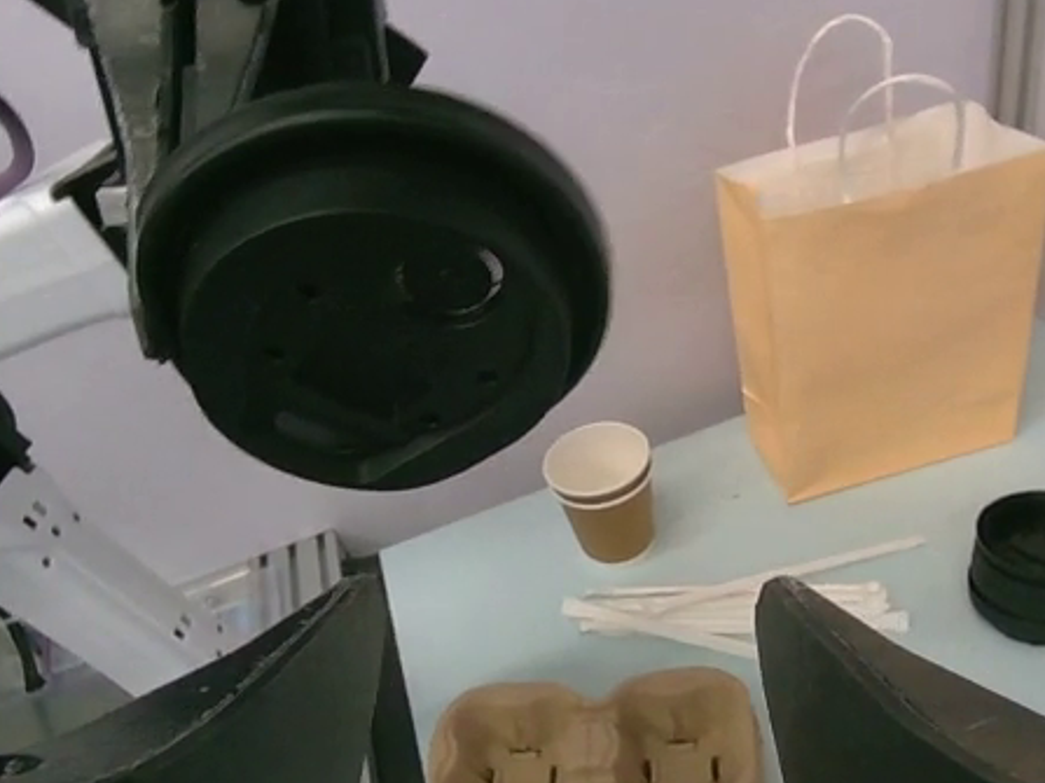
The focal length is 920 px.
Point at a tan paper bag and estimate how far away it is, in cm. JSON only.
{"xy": [891, 302], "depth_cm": 69.1}
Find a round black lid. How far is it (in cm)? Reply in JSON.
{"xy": [379, 276], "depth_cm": 16.0}
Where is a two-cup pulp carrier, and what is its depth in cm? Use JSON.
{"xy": [599, 753], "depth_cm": 58.0}
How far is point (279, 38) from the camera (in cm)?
20.6
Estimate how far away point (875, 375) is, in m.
0.73
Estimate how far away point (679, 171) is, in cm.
79.8
